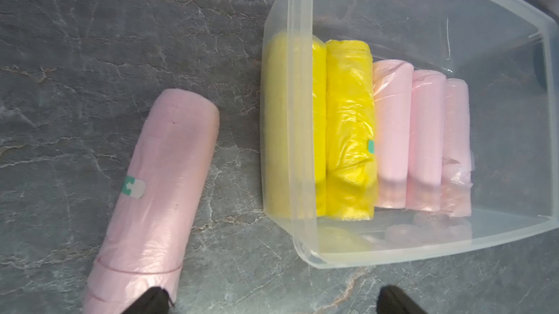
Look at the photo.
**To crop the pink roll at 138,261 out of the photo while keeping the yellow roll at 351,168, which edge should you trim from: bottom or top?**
bottom

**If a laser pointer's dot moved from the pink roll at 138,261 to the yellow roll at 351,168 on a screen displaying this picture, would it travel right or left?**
right

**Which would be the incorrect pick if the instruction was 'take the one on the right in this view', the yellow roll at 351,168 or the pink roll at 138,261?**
the pink roll

